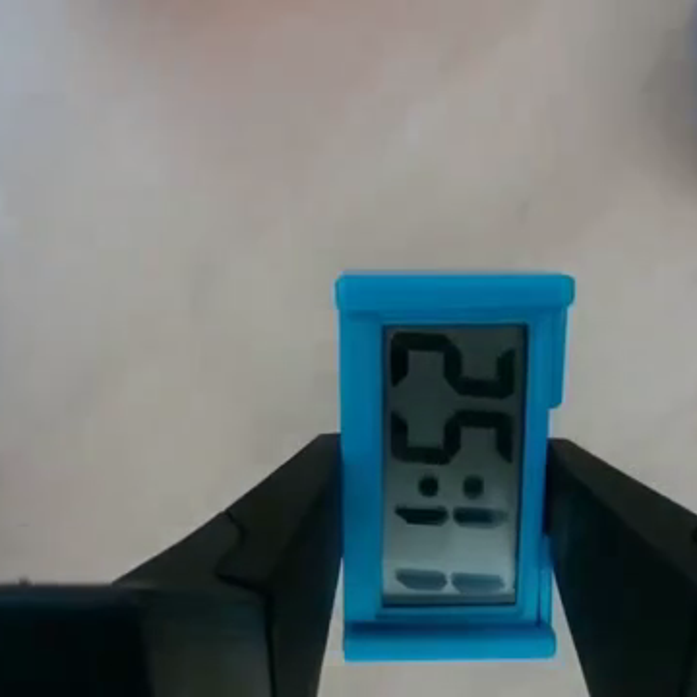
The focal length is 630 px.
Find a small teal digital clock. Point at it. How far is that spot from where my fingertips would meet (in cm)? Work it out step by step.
Where the fingertips would meet: pixel (439, 464), depth: about 11.0 cm
Small teal digital clock: pixel (455, 465), depth: about 9.6 cm
Forward = object depth - fingertip depth = 9.6 - 11.0 = -1.4 cm
Right of the fingertips: about 0.1 cm
Down from the fingertips: about -0.2 cm
Total distance = sqrt(forward^2 + right^2 + down^2) = sqrt((-1.4)^2 + 0.1^2 + (-0.2)^2) = 1.4 cm
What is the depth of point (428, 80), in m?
0.147
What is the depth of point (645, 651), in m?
0.068
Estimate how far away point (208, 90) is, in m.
0.149
